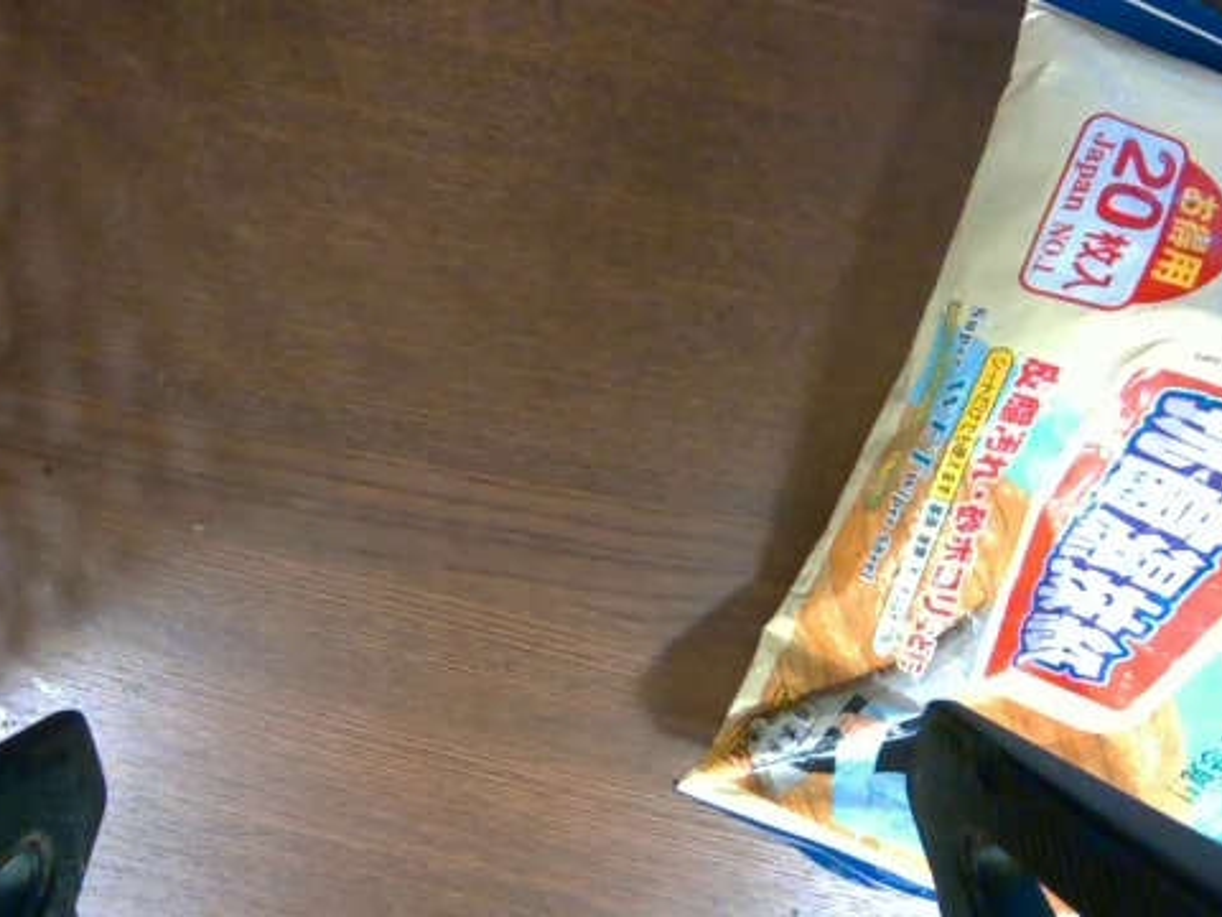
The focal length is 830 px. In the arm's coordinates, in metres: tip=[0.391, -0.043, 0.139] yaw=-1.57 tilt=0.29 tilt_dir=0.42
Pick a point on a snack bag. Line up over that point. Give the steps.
Snack bag: at (1073, 510)
Going straight down, the gripper lands at: (570, 484)
Error right in the picture ≈ 0.117 m
Error up in the picture ≈ 0.007 m (measured parallel to the ground, though from here the point appears below the landing spot)
Picture right, in the arm's axes = (cos(yaw), sin(yaw)) = (cos(-1.57), sin(-1.57)) = (0.001, -1.000)
Picture up, in the arm's axes = (-sin(yaw), cos(yaw)) = (1.000, 0.001)
Move = error right × picture right + error up × picture up = 0.117 × (0.001, -1.000) + 0.007 × (1.000, 0.001) = (0.007, -0.117) m
Goal = tip + move = (0.391, -0.043) + (0.007, -0.117) = (0.398, -0.160) m
Distance to move = √(0.007² + (-0.117)²) = 0.117 m
Lined up before the move (within 0.02 m)? 0.117 ≥ 0.02, so no
